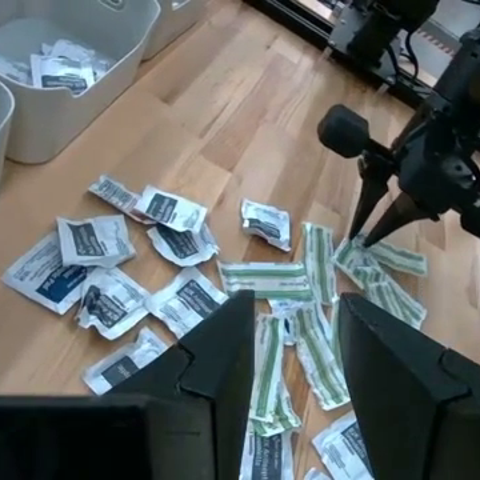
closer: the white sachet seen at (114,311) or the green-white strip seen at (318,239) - The white sachet
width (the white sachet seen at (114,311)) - 0.045 meters
